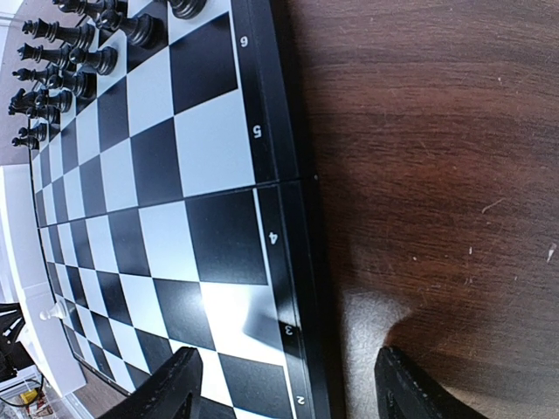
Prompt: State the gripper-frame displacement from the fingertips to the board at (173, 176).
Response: left 0.044 m, up 0.054 m, forward 0.042 m

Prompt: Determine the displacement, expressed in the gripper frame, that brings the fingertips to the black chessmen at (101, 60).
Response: left 0.093 m, up 0.108 m, forward 0.073 m

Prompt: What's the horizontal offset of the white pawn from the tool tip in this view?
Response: left 0.207 m

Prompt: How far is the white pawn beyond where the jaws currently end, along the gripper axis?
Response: 0.086 m

